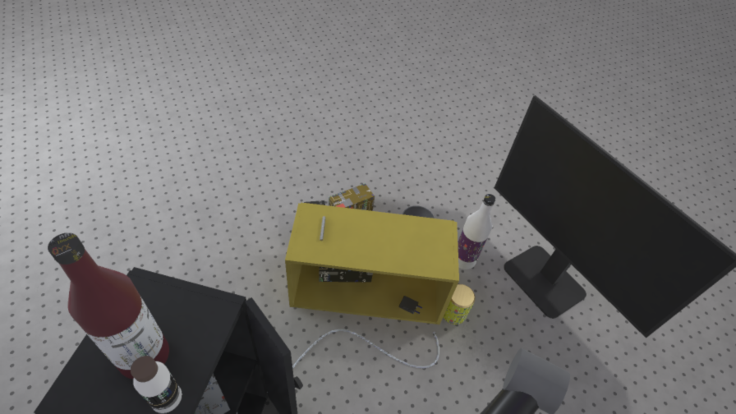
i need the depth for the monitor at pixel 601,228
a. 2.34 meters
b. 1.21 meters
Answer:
b
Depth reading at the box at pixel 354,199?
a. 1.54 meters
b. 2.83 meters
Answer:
a
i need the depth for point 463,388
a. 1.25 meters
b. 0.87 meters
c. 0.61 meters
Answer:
a
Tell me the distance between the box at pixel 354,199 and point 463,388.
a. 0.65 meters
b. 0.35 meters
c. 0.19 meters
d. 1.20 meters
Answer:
a
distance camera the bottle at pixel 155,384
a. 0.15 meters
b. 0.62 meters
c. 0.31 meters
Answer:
b
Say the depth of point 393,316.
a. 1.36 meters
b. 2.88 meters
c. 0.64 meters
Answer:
a
